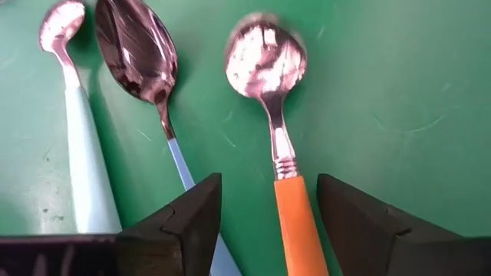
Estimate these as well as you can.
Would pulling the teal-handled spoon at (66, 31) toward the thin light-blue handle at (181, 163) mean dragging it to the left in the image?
No.
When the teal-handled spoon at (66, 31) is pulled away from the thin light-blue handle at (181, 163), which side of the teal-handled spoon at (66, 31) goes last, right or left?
Right.
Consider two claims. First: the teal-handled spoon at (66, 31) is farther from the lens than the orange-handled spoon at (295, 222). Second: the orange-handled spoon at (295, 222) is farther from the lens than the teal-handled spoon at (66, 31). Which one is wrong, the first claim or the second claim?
The second claim.
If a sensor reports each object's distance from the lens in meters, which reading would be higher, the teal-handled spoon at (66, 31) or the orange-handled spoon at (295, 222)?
The teal-handled spoon.
